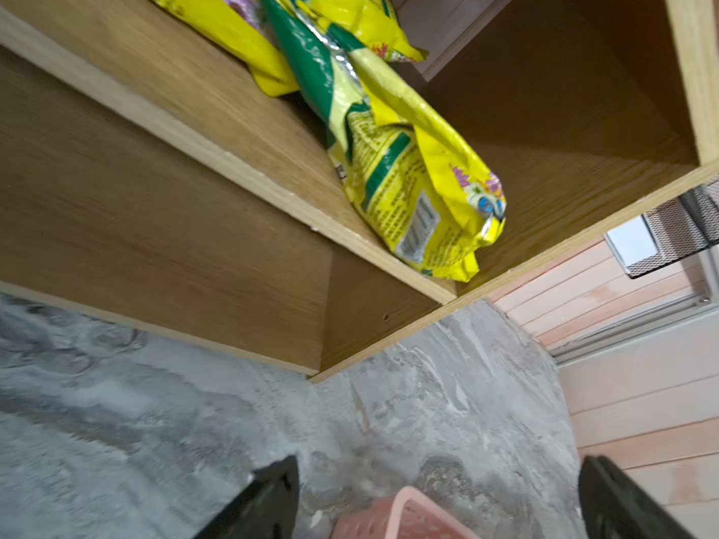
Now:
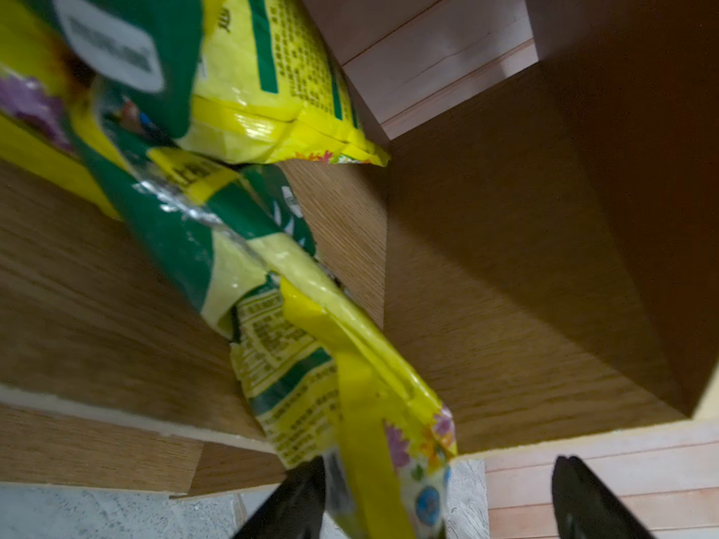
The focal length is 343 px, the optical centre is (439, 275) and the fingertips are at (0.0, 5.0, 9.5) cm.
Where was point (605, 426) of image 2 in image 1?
[631, 199]
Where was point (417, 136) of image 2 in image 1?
[450, 67]
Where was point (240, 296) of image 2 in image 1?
[348, 108]
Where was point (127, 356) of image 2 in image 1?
[289, 167]
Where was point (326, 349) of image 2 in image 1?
[406, 132]
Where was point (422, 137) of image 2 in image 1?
[454, 66]
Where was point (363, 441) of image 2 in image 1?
[439, 174]
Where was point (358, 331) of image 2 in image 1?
[425, 113]
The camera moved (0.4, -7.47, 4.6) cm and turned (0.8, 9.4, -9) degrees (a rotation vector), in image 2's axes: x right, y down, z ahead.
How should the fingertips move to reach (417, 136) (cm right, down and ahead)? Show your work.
Same point in image 1: (450, 67)
Lens distortion: small, but non-square pixels can throw off triangulation
Estimated depth ≈ 29.7 cm
Right of the camera ≈ -1.9 cm
Down from the camera ≈ -11.4 cm
From the fingertips = (right, down, depth) − fingertips = (-1.9, -11.4, 29.7) − (0.0, 5.0, 9.5) = (-1.9, -16.4, 20.2) cm
Between the fingers? no
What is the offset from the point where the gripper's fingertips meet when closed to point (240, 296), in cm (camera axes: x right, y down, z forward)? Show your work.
Same point in image 1: (348, 108)
Lens distortion: small, but non-square pixels can throw off triangulation
Estimated depth ≈ 8.9 cm
Right of the camera = (x − centre x) × depth ÷ focal length = (240 − 439) × 8.9 ÷ 343 = -5.2 cm
Down from the camera = (y − centre y) × depth ÷ focal length = (296 − 275) × 8.9 ÷ 343 = 0.5 cm
From the fingertips = (right, down, depth) − fingertips = (-5.2, 0.5, 8.9) − (0.0, 5.0, 9.5) = (-5.2, -4.5, -0.6) cm
Between the fingers? no
